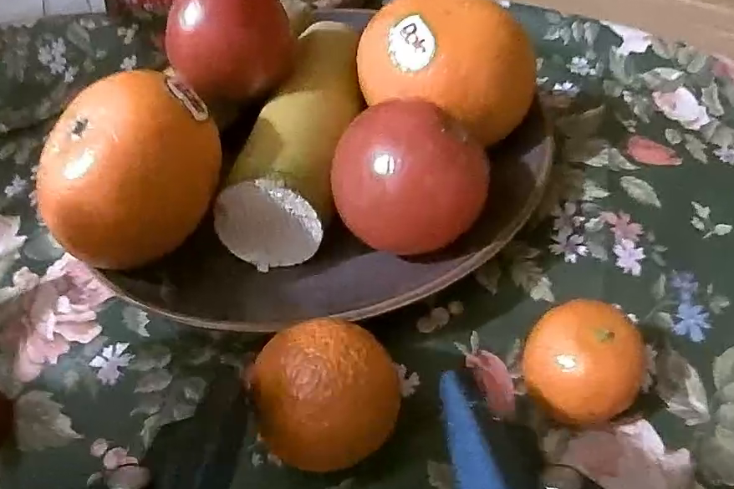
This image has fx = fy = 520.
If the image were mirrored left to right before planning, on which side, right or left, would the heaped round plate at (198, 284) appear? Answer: right
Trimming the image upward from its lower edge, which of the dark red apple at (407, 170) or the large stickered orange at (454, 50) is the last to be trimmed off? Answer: the large stickered orange
